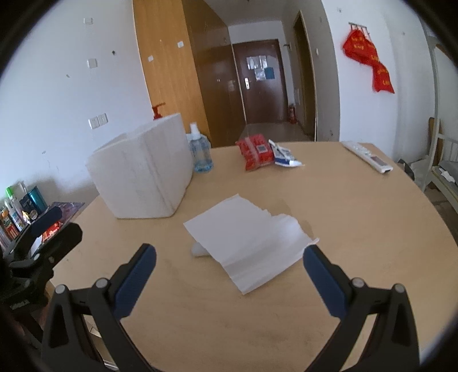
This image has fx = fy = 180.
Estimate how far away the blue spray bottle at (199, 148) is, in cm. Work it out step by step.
Physical size ~ 12.7 cm
Edge pixels: (194, 122), (205, 172)
Size in the image = sqrt((205 - 194)**2 + (172 - 122)**2) = 51 px
Depth = focal length * physical size / size in the image = 180 * 12.7 / 51 = 44.8 cm
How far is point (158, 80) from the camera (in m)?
1.403
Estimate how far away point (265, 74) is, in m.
3.095
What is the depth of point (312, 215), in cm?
25.1
